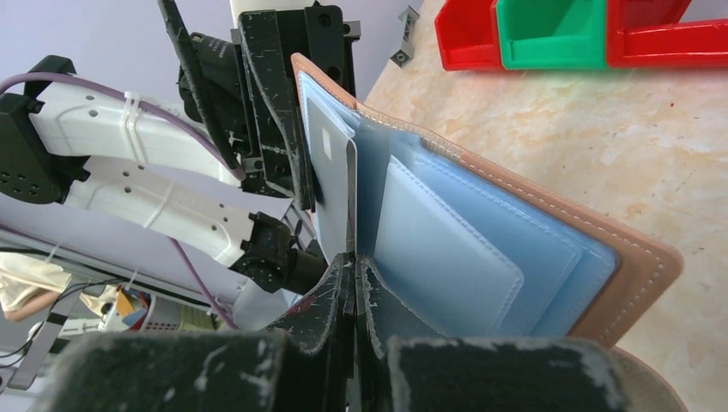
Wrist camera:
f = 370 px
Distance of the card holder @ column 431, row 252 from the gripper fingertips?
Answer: About 4 cm
